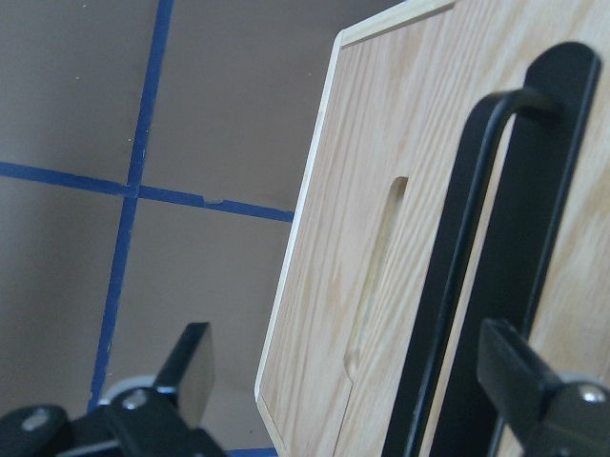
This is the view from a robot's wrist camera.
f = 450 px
**Question:** What 3D move, in the hand's own frame, puts the fingertips on the handle at pixel (549,107) in cm?
**Answer:** Right 6.6 centimetres, up 7.9 centimetres, forward 0.4 centimetres.

